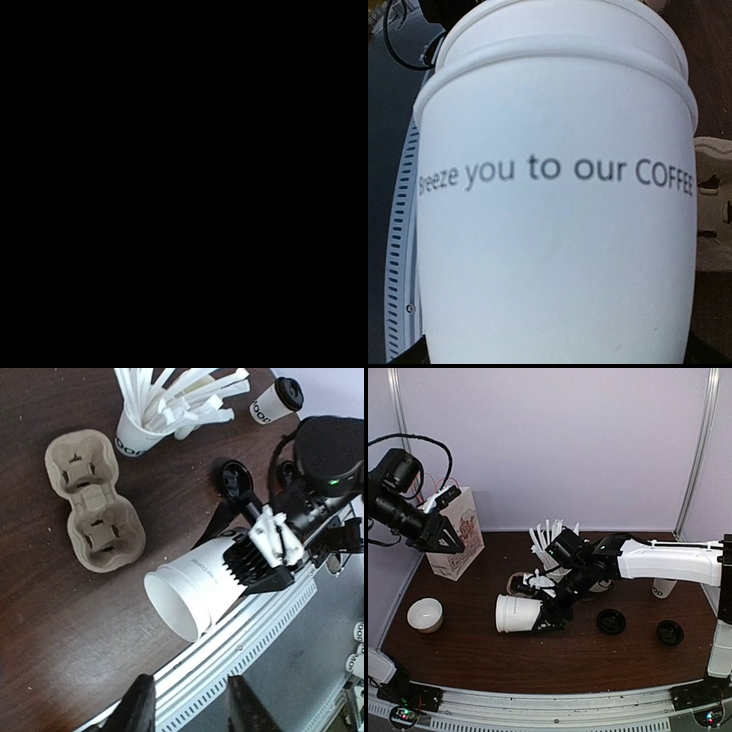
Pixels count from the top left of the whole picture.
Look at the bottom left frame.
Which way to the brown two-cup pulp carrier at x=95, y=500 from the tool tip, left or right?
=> left
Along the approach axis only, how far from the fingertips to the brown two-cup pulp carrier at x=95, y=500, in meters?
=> 0.294 m
